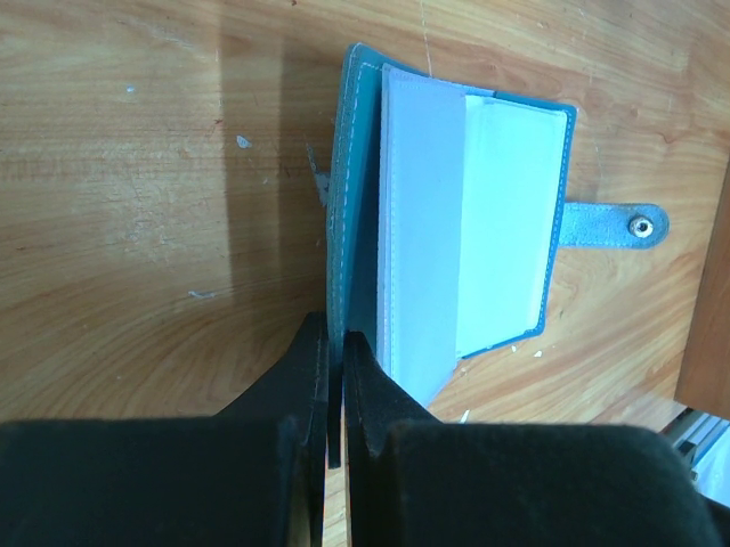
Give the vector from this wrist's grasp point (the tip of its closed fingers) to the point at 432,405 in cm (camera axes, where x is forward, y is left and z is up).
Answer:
(5.4, -3.5, -3.4)

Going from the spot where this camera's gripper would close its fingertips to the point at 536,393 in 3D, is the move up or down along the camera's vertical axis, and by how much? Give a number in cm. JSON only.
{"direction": "down", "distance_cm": 4.4}

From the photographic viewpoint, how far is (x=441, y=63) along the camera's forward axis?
0.165 metres

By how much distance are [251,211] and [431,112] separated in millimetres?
54

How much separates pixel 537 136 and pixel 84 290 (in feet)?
0.537

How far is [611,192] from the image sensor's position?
0.904ft

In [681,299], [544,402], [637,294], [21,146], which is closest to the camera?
[21,146]

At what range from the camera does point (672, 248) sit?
0.367 metres

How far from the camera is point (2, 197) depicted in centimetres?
9.1

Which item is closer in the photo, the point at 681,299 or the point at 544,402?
the point at 544,402

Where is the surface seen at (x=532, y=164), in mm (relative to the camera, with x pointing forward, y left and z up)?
(192, -64, 42)

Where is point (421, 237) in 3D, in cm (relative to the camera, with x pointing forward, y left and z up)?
(13.7, -1.5, 1.0)

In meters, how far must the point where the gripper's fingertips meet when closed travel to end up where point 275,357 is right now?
0.020

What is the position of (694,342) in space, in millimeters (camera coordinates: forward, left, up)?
(444, -291, -61)

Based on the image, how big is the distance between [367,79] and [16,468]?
102mm

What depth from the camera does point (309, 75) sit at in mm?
132

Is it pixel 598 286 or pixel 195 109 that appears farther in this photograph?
pixel 598 286

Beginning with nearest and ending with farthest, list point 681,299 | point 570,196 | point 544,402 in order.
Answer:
point 570,196
point 544,402
point 681,299

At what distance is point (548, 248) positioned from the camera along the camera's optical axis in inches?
8.67

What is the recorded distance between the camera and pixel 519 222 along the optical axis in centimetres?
19.6

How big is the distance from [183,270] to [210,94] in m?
0.043

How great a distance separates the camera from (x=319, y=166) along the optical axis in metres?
0.140

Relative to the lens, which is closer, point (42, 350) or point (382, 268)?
point (42, 350)

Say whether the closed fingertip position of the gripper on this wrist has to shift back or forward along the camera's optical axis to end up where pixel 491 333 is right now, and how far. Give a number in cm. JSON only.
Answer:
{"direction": "forward", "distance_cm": 5.3}

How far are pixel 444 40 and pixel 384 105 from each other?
6.3cm

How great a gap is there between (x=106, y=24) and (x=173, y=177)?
3.3cm

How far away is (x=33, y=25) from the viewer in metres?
0.089
